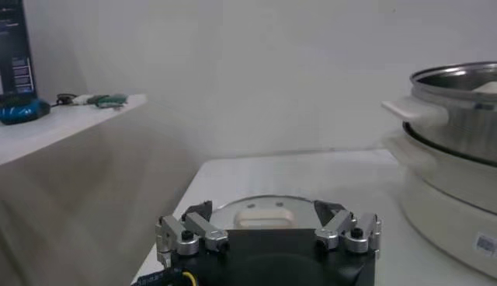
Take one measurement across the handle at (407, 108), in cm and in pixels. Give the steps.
True size: about 8.6 cm
Edge pixels: (384, 102), (448, 120)
Size in pixels = sqrt((448 - 384)^2 + (120 - 102)^2) = 66 px
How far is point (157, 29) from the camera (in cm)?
62.4
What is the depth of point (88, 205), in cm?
82.1
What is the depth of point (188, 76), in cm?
65.6
